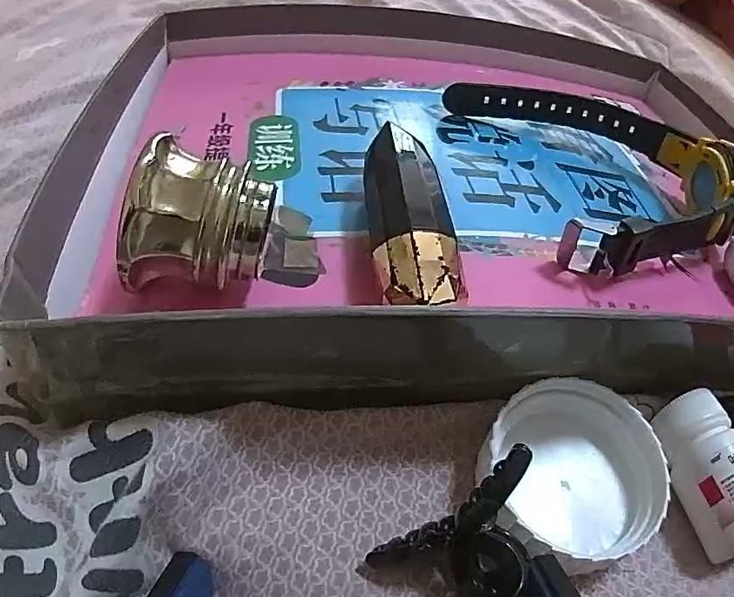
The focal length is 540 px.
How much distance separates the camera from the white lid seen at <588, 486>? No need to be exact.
12 centimetres
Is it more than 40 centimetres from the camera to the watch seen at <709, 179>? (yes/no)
no
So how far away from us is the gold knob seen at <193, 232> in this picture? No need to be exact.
12 centimetres
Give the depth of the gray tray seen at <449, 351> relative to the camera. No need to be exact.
12 centimetres
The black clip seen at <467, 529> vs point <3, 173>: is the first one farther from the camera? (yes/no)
no
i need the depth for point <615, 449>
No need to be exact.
13 centimetres
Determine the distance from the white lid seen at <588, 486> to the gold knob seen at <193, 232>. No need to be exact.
11 centimetres
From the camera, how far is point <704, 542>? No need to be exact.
11 centimetres
